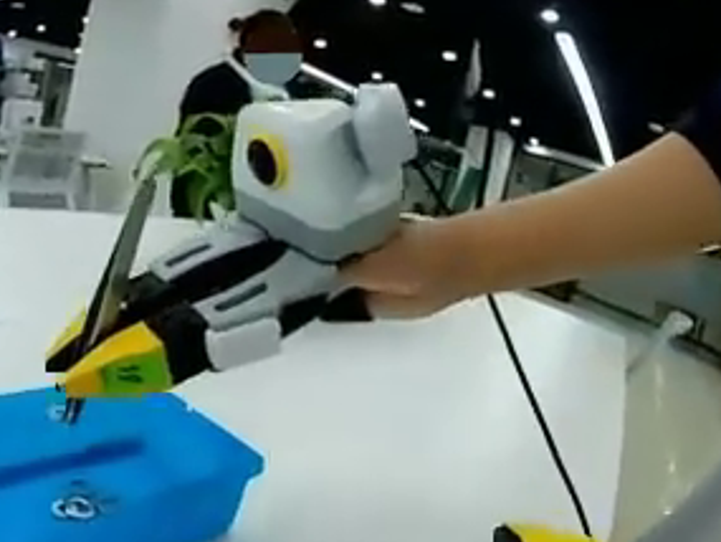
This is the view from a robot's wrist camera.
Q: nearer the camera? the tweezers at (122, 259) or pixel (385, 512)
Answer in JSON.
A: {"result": "tweezers at (122, 259)"}
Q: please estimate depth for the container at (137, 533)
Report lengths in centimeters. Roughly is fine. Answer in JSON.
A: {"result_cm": 21}
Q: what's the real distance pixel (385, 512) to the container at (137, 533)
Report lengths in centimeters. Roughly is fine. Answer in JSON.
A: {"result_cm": 20}
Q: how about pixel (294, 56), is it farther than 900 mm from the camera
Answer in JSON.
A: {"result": true}
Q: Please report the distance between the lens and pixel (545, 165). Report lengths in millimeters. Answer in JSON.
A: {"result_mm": 5439}
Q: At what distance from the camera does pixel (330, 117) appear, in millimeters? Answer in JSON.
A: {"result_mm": 233}
